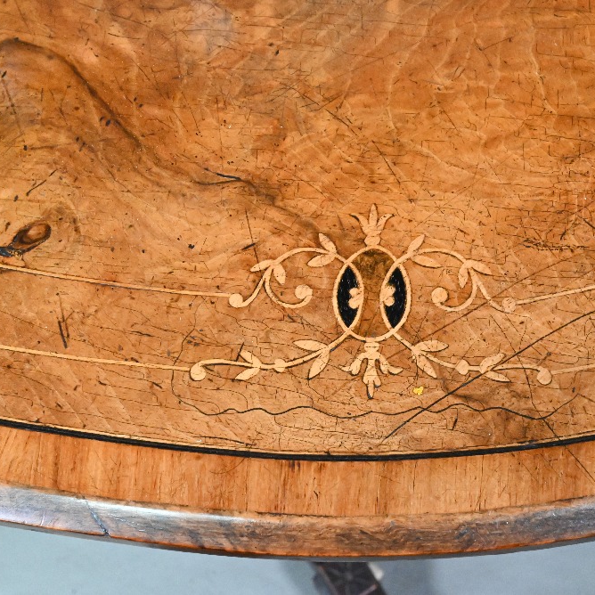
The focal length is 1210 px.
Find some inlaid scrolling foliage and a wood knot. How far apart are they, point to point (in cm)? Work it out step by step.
Inlaid scrolling foliage: at (372, 309), depth ≈ 74.8 cm
Wood knot: at (26, 240), depth ≈ 76.4 cm
Gap across the image ≈ 22.3 cm
Depth gap = 76.4 - 74.8 = 1.6 cm
Distance = sqrt(gap across the image^2 + depth gap^2) = sqrt(22.3^2 + 1.6^2) = 22.4 cm
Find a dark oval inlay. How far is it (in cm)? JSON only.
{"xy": [346, 297], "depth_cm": 75.1}
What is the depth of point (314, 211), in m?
0.779
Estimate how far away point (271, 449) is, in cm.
69.1
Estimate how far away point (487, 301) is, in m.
0.751
